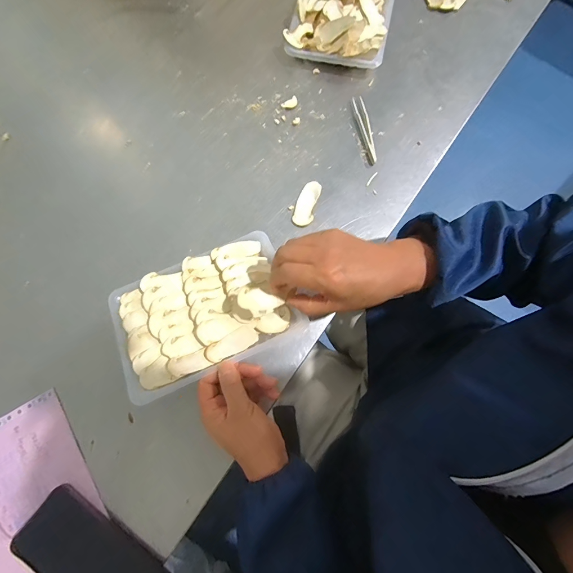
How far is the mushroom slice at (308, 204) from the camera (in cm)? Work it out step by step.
Edges: (313, 181), (299, 227)
Actual span across the view ≈ 6.7 cm
Apparent span = √((313 - 299)² + (227 - 181)²) = 48 px
Focal length ≈ 320 px
Distance from the camera = focal length × actual span / apparent span = 320 × 6.7 / 48 = 44.7 cm
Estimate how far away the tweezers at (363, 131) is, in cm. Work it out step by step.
Edges: (354, 96), (373, 165)
Actual span across the view ≈ 10.5 cm
Apparent span = √((373 - 354)² + (165 - 96)²) = 72 px
Distance from the camera = focal length × actual span / apparent span = 320 × 10.5 / 72 = 46.7 cm
